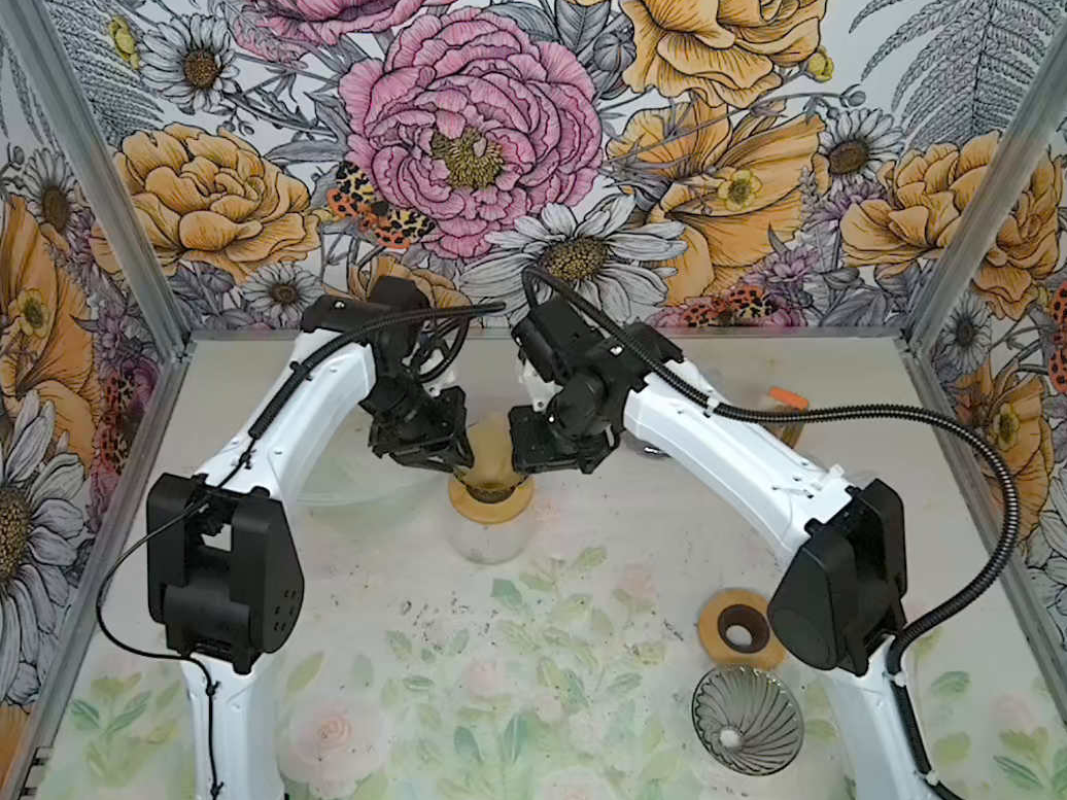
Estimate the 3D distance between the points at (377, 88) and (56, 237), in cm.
44.1
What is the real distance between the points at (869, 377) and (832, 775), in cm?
62.3
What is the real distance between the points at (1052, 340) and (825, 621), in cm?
67.8
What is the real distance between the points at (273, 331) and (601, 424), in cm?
75.4
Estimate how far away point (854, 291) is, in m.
1.246
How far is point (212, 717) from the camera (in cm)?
58.7
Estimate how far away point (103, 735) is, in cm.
85.0
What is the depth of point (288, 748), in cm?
84.2
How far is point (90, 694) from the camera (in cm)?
87.8
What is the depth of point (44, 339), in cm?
94.8
